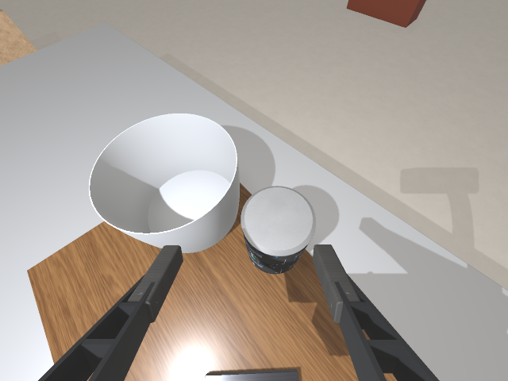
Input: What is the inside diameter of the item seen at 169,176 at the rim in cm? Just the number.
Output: 16
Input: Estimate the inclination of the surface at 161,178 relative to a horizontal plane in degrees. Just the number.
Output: 81
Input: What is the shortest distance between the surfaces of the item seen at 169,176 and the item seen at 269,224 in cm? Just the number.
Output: 2
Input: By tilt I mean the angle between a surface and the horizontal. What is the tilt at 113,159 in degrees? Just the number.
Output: 88
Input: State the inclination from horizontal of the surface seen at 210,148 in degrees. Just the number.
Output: 85
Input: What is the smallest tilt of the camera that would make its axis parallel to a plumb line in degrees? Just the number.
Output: 30
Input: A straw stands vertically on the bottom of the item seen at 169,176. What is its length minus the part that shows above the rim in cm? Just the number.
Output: 11
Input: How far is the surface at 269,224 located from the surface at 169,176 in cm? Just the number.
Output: 23
